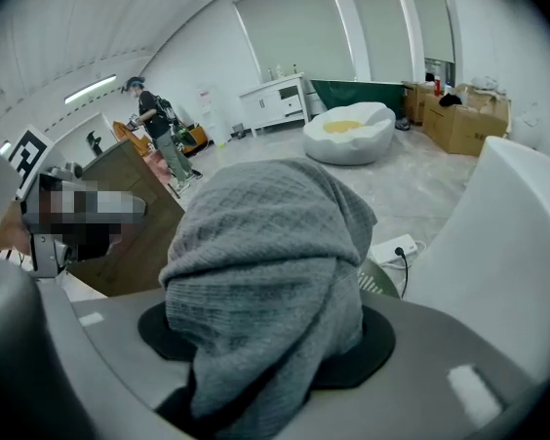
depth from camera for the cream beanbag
1.01 m
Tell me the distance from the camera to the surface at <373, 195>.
0.82 m
